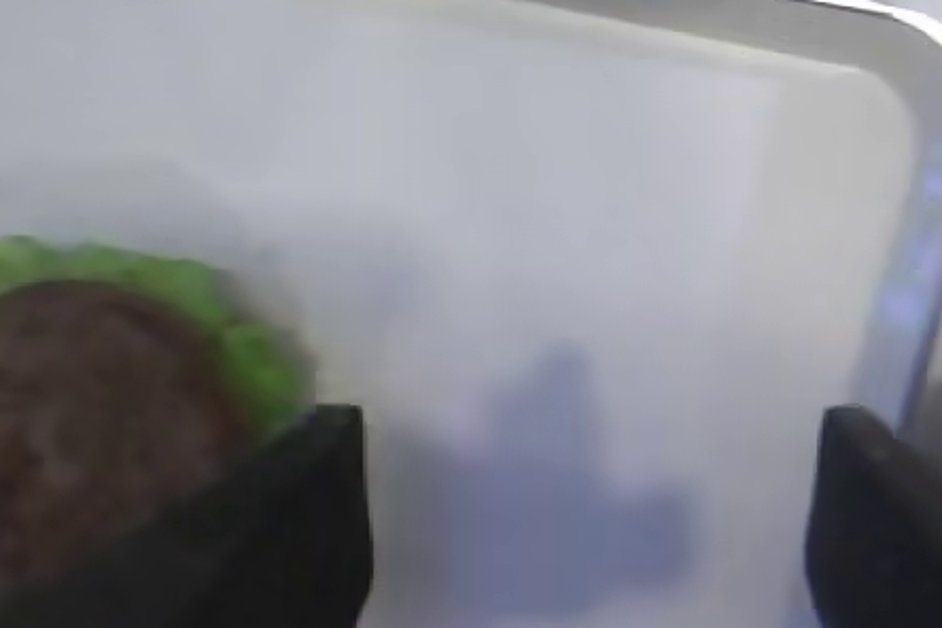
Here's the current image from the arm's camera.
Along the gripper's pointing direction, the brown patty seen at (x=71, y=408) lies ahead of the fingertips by 0.099 meters.
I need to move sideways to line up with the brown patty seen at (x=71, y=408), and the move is 0.114 meters to the left.
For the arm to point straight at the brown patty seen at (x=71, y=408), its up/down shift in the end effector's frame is 0.044 meters down.
